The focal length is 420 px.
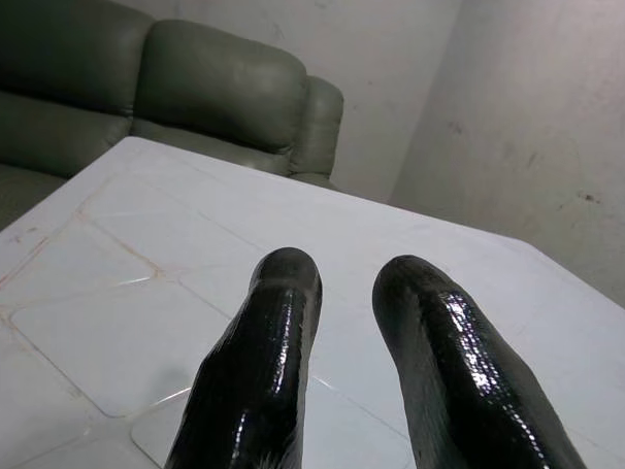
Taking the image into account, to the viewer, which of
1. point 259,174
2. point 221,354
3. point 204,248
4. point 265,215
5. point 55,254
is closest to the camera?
point 221,354

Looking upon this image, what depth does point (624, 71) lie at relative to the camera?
840 mm

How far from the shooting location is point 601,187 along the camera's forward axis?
0.849 meters

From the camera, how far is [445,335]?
0.222 feet

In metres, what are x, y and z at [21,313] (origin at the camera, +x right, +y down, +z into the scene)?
(-0.171, 0.047, 0.248)

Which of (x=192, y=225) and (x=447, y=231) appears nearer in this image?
(x=192, y=225)

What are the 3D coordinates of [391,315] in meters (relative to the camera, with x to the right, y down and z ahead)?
(0.018, 0.018, 0.092)

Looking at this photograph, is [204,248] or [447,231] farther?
[447,231]

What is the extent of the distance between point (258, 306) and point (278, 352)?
0.011 meters

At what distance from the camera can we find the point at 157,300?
30.1 cm

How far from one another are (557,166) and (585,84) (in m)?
0.186

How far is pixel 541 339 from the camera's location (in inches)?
17.35

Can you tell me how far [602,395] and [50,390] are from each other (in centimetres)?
42.6

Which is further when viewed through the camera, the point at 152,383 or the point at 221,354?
the point at 152,383

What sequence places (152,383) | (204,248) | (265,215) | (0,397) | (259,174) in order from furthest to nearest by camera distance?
1. (259,174)
2. (265,215)
3. (204,248)
4. (152,383)
5. (0,397)

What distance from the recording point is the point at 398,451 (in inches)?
9.45

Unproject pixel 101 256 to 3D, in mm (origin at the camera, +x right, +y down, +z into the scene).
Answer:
(-164, 17, 330)

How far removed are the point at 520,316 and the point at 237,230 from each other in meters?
0.337

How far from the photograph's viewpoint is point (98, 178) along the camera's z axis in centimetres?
47.1

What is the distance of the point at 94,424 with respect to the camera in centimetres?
19.9

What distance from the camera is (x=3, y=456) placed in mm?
174

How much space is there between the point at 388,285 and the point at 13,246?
0.313 metres

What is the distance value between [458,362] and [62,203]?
415mm
